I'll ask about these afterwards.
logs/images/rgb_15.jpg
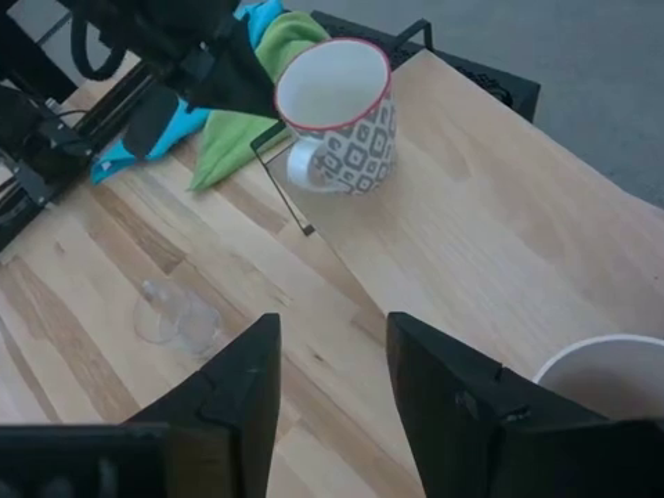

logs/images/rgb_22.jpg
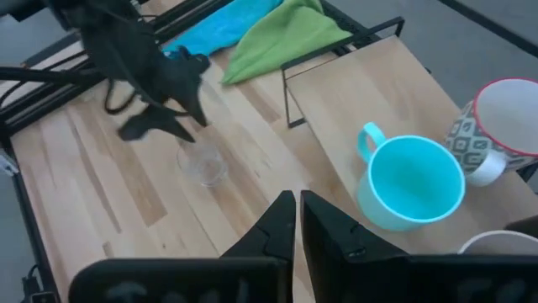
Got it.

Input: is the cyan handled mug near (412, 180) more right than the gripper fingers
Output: yes
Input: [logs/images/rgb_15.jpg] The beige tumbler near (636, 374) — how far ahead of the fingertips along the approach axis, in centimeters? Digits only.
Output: 6.9
